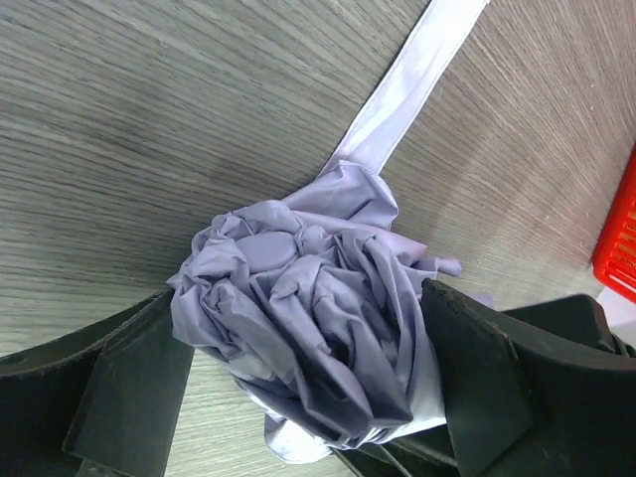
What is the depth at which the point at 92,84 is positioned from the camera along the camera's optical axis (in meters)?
0.10

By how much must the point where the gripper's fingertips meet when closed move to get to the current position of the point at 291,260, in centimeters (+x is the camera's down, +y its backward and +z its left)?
(-1.2, 2.4, 0.5)

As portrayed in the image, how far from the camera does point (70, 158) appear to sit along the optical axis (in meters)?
0.11

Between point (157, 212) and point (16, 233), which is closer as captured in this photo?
point (16, 233)

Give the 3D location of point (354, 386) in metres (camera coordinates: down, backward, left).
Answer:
(0.040, -0.108, -0.010)

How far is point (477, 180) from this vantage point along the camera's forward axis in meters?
0.24

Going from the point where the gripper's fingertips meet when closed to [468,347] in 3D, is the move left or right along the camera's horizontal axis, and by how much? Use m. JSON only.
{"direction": "right", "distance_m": 0.043}

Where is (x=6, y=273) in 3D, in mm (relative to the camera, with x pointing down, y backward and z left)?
(10, -113, 91)

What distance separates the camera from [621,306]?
59.8 centimetres

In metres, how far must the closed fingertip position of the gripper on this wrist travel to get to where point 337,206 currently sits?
0.04

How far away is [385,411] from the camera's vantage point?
11.1cm

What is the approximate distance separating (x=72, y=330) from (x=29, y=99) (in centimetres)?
7.5

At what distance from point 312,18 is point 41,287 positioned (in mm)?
124

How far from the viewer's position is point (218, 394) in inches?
7.43

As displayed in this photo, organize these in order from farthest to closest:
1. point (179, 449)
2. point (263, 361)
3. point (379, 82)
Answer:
point (179, 449)
point (379, 82)
point (263, 361)

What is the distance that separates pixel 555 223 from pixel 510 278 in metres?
0.07

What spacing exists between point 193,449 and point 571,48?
0.31 m

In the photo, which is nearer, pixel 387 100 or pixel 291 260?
pixel 291 260

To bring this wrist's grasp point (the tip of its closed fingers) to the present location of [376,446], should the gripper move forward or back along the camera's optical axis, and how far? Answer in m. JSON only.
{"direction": "forward", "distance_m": 0.022}

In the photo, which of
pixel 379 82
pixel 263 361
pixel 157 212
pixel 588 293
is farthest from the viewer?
pixel 588 293

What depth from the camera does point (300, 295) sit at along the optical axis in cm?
11.4

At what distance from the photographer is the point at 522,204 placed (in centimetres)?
29.1

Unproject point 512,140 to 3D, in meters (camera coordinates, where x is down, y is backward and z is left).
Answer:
(-0.062, -0.242, -0.120)

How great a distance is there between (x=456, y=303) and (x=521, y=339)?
0.095 feet

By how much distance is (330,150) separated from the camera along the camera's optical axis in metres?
0.16

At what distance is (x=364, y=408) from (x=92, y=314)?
0.10m

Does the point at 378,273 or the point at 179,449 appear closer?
the point at 378,273
